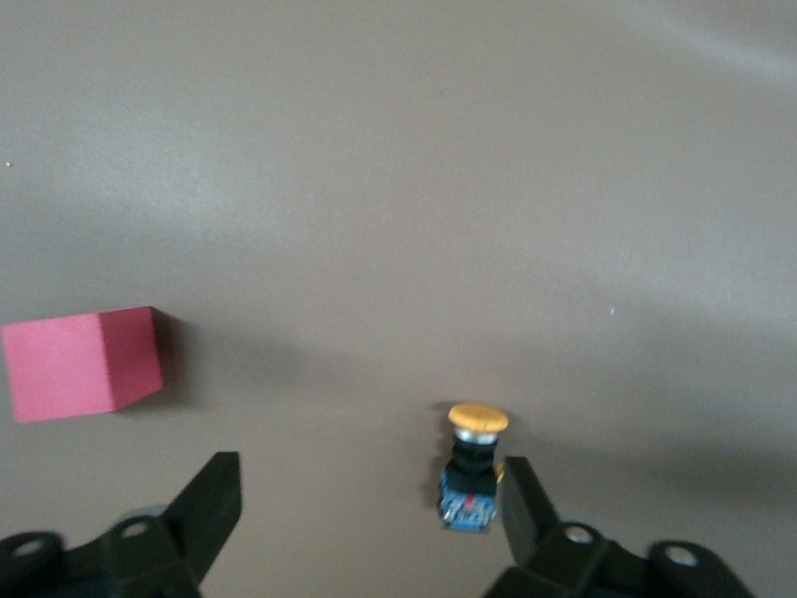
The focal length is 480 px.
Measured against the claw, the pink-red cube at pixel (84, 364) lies left.
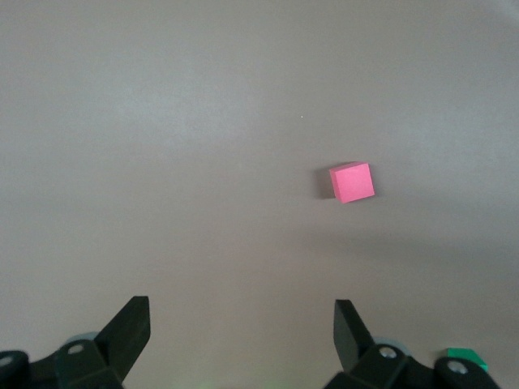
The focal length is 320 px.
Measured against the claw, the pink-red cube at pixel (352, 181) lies right.
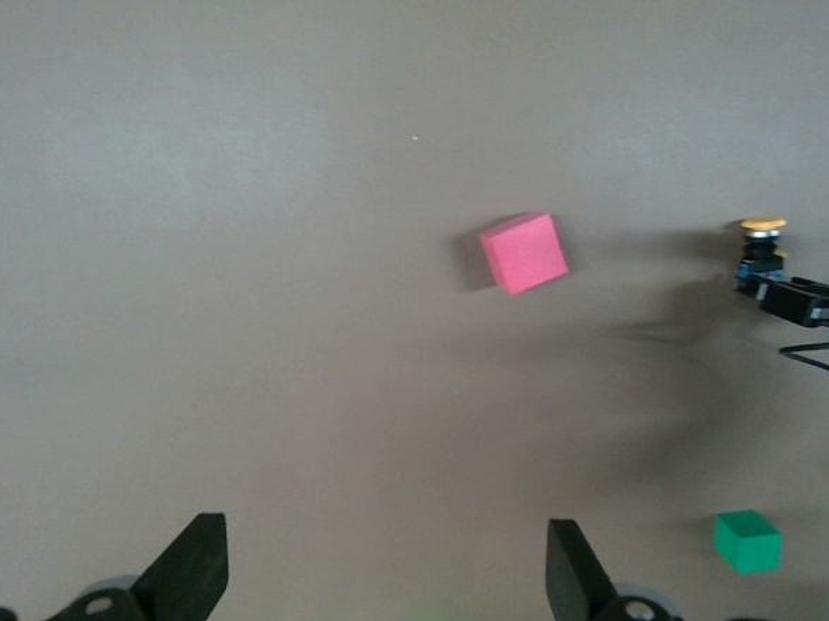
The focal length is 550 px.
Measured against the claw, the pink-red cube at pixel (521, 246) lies right.
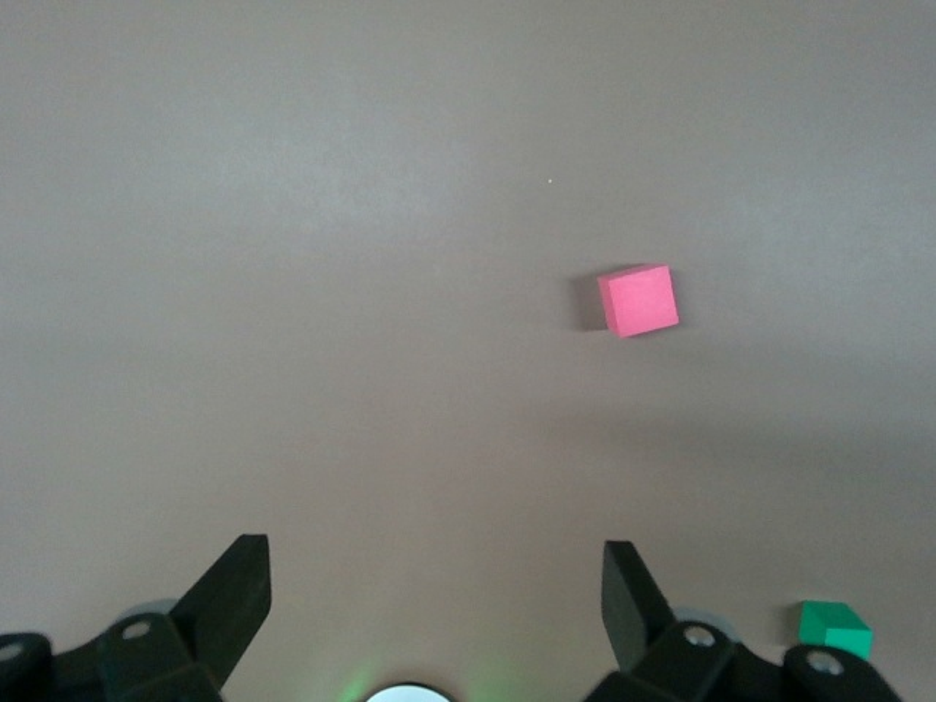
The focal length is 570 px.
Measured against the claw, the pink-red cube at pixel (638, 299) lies right.
